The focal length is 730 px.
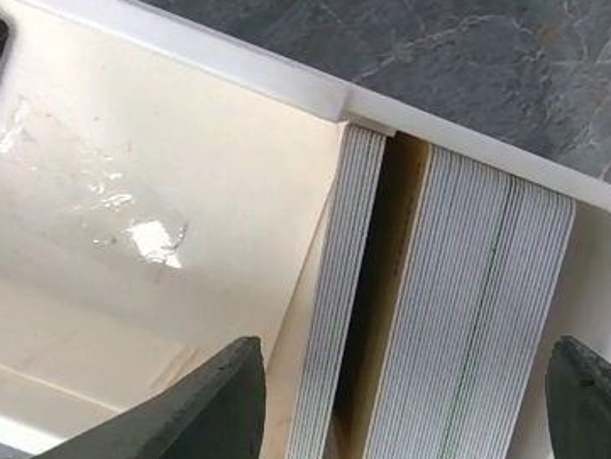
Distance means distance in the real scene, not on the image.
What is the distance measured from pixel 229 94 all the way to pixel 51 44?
0.05 meters

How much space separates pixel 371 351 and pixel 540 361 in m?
0.04

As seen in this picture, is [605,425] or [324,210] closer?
[605,425]

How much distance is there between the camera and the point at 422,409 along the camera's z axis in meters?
0.15

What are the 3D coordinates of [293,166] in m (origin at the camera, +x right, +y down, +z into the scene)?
(-0.002, -0.017, 0.202)

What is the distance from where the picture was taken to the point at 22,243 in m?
0.22

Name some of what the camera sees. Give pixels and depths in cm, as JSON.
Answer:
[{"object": "white rectangular plastic tray", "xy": [122, 21], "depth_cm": 14.2}]

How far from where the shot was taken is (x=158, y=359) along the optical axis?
20.8 centimetres

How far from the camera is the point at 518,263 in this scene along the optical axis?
0.466 ft

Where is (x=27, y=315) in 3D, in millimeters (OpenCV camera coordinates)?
(-74, 24, 211)

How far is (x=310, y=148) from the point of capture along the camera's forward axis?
0.20 meters

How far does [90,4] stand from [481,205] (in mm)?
82

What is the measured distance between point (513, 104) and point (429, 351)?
0.255ft

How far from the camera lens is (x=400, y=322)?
150mm

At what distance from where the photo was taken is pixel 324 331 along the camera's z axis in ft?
0.51

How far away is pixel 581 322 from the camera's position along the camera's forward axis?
14.7 centimetres

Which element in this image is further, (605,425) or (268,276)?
(268,276)
